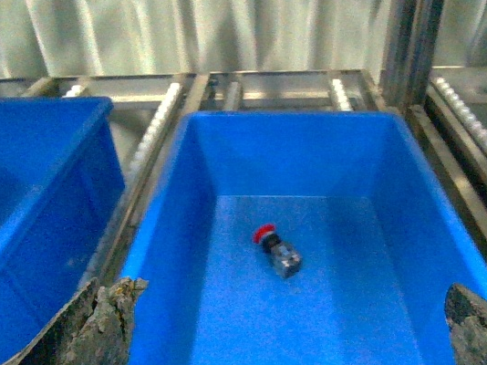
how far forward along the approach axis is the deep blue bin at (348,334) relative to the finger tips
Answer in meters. Approximately 0.250 meters.
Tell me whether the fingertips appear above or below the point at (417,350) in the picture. Above.
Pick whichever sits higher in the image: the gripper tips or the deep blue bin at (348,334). The gripper tips.
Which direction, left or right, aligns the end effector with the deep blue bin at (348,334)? Right.
